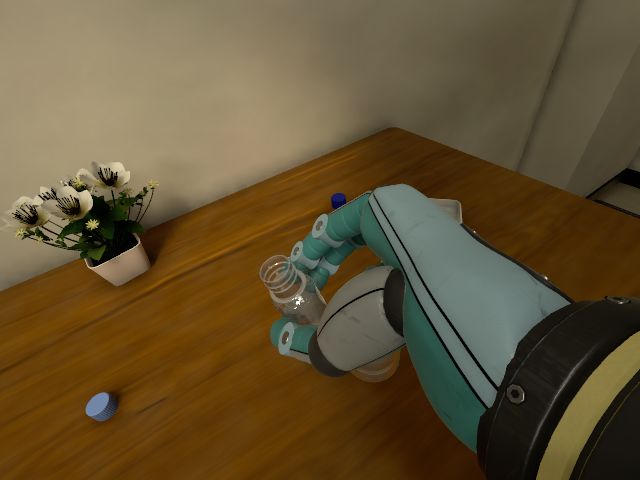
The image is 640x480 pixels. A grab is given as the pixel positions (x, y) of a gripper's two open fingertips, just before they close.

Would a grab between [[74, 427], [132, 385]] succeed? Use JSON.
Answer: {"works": true}

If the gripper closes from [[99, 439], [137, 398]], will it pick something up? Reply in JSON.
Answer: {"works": false, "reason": "misses"}

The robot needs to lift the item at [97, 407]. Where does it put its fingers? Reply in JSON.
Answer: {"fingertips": [[86, 431], [122, 387]]}

